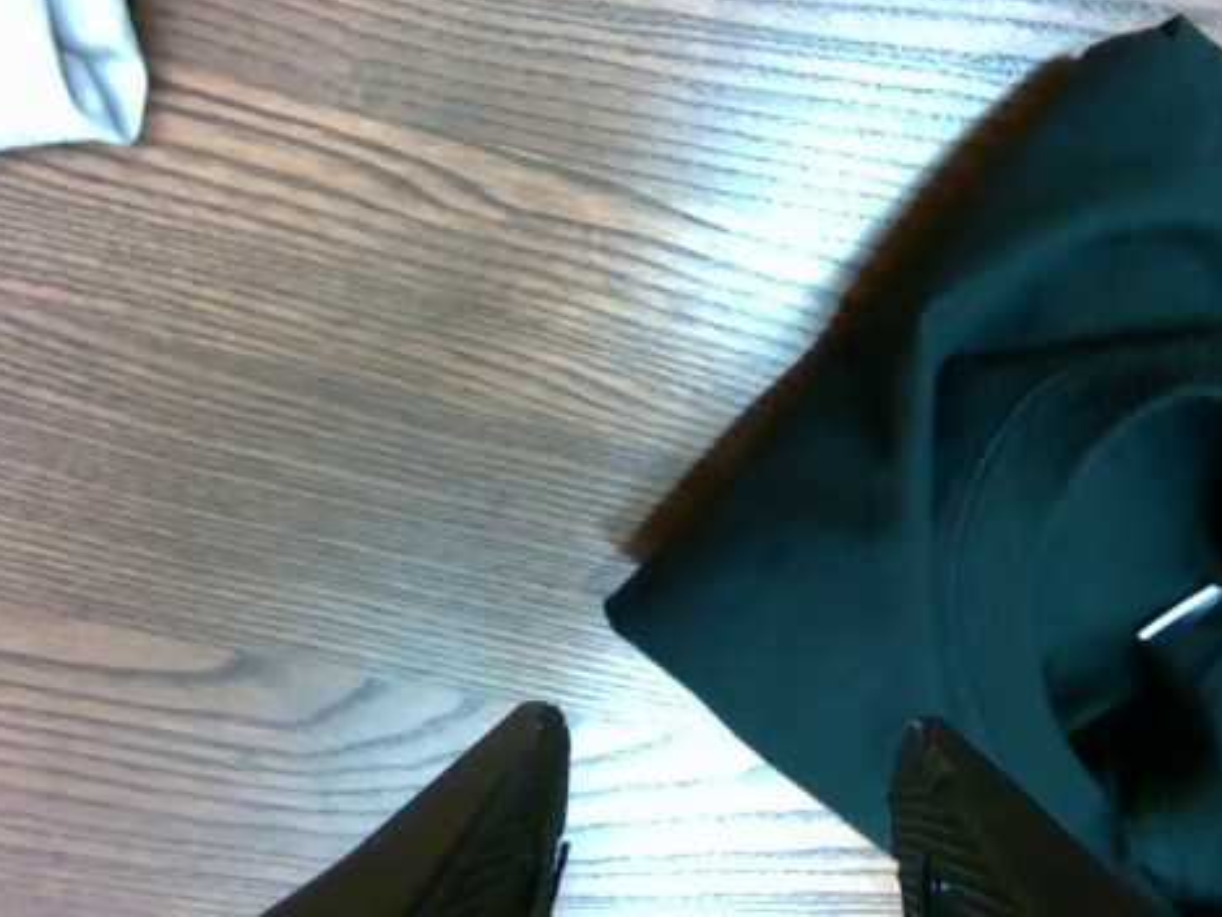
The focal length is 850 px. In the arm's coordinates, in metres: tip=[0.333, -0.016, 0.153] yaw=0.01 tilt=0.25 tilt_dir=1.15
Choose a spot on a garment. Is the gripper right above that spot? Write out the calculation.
Garment: at (19, 45)
Going straight down, the gripper lands at: (677, 442)
Error right in the image ≈ -0.139 m
Error up in the image ≈ 0.096 m
Image right, in the arm's axes = (cos(yaw), sin(yaw)) = (cos(0.01), sin(0.01)) = (1.000, 0.010)
Image up, in the arm's axes = (-sin(yaw), cos(yaw)) = (-0.010, 1.000)
Move = error right · image right + error up · image up = -0.139 · (1.000, 0.010) + 0.096 · (-0.010, 1.000) = (-0.140, 0.095) m
New position = tip + move = (0.333, -0.016) + (-0.140, 0.095) = (0.193, 0.079) m
Length of the move = √((-0.140)² + 0.095²) = 0.169 m
Lined up (within 0.02 m)? 0.169 ≥ 0.02, so no
